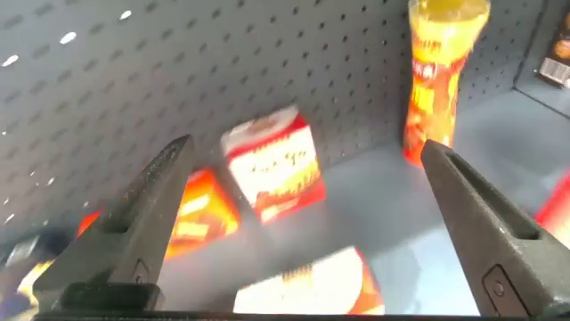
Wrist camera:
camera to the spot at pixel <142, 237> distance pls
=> 7.9 cm.
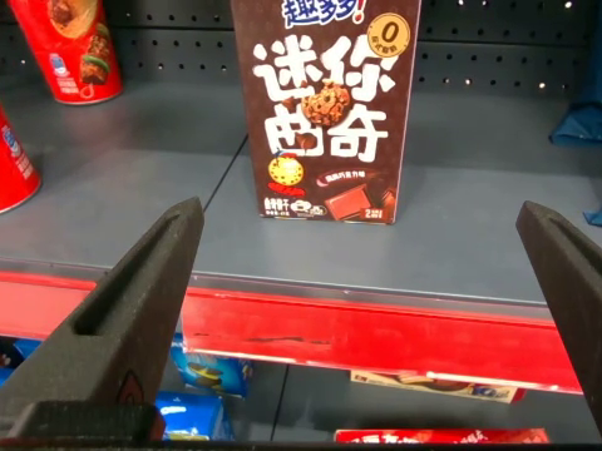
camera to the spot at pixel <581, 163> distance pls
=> 32.4 cm.
